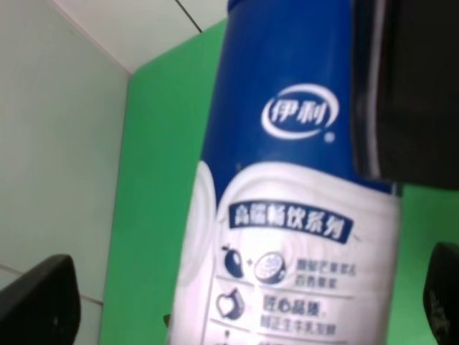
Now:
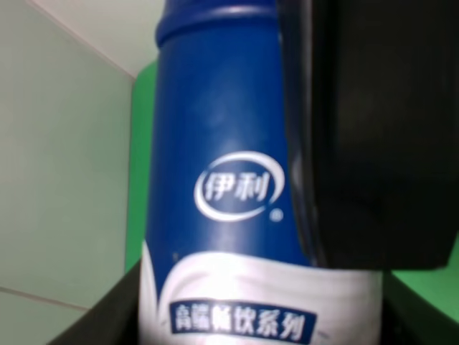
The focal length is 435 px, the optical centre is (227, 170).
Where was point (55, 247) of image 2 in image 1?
[39, 230]
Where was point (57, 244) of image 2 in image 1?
[40, 227]
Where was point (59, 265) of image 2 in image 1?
[41, 248]
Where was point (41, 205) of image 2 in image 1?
[29, 187]
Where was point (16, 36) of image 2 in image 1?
[18, 19]
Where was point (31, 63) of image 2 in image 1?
[29, 47]
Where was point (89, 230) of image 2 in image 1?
[73, 216]
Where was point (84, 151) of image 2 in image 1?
[74, 138]
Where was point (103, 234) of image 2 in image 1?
[86, 222]
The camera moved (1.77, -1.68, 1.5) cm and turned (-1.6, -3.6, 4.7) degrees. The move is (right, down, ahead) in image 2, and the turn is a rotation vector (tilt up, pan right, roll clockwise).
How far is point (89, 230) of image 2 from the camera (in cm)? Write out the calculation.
Same point in image 1: (73, 216)
Lens distortion: small
Without the rotation = (73, 216) rotated by (1.6, 3.6, -4.7) degrees = (107, 214)
Parallax in x = 107 - 89 = 18 px
Pixels from centre = 107 - 227 = -120 px
Depth = (focal length * move right - pixels from centre * move ahead) / parallax = (435 * 1.77 - (-120) * 1.5) / 18 = (769.95 - (-180)) / 18 = 949.95 / 18 = 52.8 cm
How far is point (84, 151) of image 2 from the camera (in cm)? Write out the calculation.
Same point in image 1: (74, 138)
Lens distortion: small
Without the rotation = (74, 138) rotated by (1.6, 3.6, -4.7) degrees = (101, 138)
Parallax in x = 101 - 84 = 17 px
Pixels from centre = 101 - 227 = -126 px
Depth = (focal length * move right - pixels from centre * move ahead) / parallax = (435 * 1.77 - (-126) * 1.5) / 17 = (769.95 - (-189)) / 17 = 958.95 / 17 = 56.4 cm
